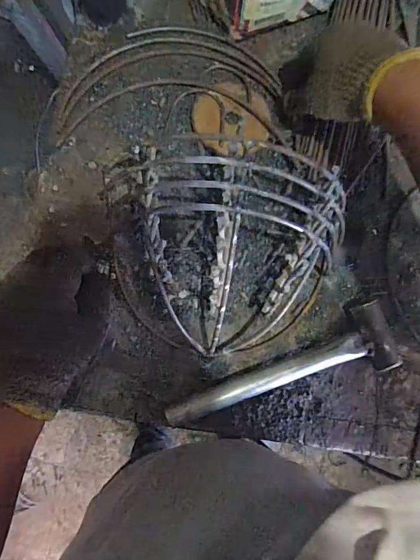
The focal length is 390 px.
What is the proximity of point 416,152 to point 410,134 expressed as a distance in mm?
16

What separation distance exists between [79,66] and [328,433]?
478mm

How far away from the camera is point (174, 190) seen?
43.0 cm

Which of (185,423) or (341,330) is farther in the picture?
(341,330)

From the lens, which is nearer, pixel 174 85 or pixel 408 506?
pixel 408 506

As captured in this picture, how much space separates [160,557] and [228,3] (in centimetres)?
50.5

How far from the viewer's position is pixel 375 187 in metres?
0.455

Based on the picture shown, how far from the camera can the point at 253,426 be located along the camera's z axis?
1.270 ft

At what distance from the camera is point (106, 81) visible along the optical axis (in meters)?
0.446

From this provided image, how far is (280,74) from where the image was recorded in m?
0.469

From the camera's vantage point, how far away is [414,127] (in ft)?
1.005

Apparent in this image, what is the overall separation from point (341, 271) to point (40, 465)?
112.0 centimetres

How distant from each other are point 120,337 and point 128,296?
0.042 metres

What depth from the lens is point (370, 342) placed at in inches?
15.43

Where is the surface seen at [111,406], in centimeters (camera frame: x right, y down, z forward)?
(-9.7, 12.5, 38.1)

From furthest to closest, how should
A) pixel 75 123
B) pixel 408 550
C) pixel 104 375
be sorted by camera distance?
pixel 75 123, pixel 104 375, pixel 408 550

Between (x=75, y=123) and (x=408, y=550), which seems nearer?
(x=408, y=550)

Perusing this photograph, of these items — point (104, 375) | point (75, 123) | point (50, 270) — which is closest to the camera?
point (50, 270)

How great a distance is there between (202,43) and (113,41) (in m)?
0.101

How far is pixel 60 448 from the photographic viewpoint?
1174 millimetres

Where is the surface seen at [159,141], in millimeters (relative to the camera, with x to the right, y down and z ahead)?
(-56, -153, 443)

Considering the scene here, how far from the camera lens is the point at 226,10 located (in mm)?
438

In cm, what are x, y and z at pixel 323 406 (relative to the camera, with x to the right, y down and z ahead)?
(11.9, 13.2, 40.4)
